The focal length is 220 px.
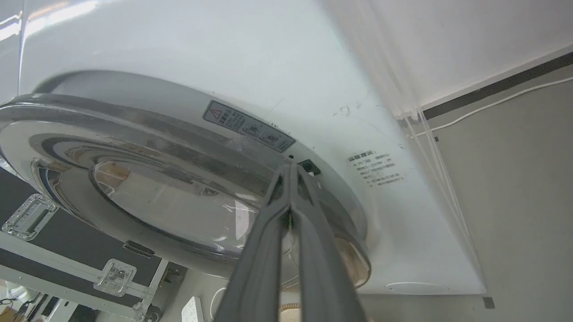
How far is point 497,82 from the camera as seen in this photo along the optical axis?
587 millimetres

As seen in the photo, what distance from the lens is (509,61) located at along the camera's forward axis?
0.54 m

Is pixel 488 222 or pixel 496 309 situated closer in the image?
pixel 496 309

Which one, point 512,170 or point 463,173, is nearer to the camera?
point 512,170

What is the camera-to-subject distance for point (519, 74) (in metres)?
0.55

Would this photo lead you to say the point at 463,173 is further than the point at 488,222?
Yes

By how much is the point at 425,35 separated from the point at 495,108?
316mm

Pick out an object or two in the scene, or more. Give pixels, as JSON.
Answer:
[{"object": "washer door", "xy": [134, 134]}]

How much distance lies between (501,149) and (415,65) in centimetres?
31.5

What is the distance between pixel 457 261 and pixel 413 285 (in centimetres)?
16.3

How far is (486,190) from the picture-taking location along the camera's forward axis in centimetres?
51.8

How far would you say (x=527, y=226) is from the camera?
42.7 cm

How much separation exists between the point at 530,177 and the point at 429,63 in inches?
14.52

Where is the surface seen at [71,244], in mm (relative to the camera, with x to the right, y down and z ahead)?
(-716, 294, 699)

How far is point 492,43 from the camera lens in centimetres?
52.0

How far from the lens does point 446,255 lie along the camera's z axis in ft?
0.85

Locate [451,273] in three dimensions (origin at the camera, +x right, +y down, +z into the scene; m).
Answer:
(0.238, 0.167, 0.304)

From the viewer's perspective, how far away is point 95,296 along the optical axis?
2.305 ft
